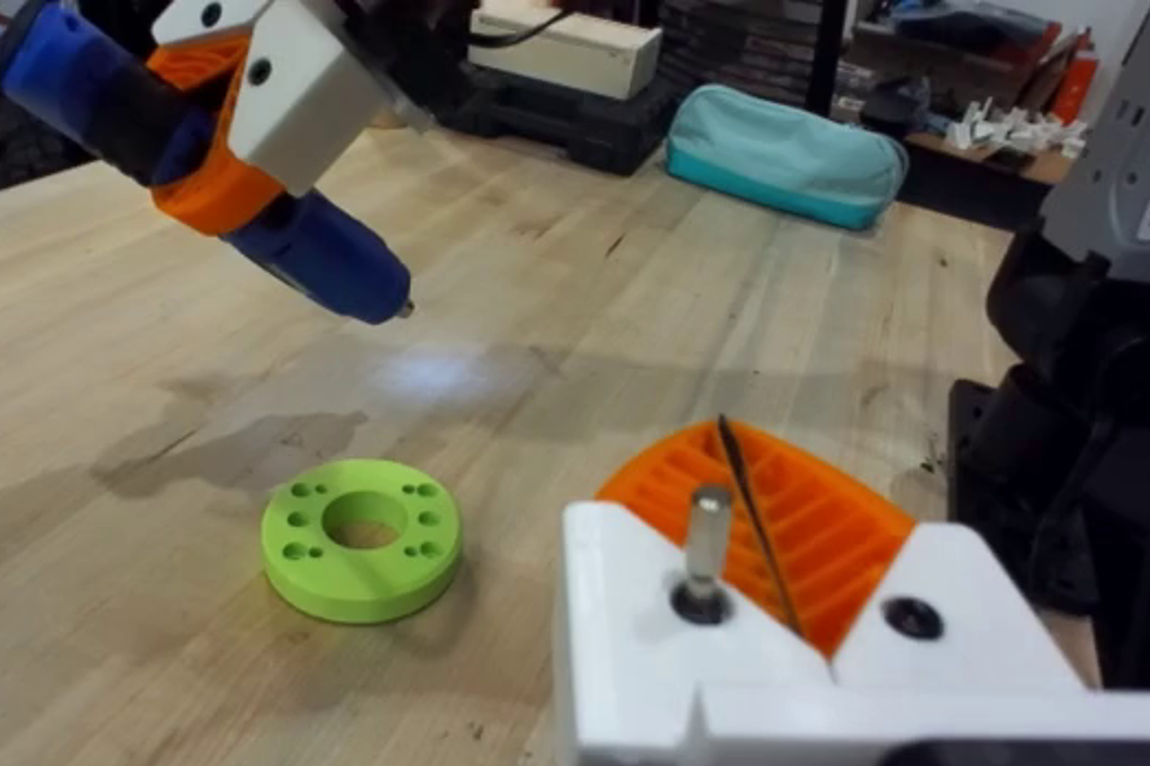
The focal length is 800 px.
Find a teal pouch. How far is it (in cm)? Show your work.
Pixel: (786, 154)
Edges: (672, 123), (896, 193)
Apparent span = sqrt((896 - 672)**2 + (193 - 123)**2) = 235 px
Physical span ~ 23.4 cm
Depth = focal length * physical span / apparent span = 800 * 23.4 / 235 = 79.7 cm
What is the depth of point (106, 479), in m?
0.38
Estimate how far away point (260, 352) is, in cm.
48.4
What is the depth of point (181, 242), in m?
0.58
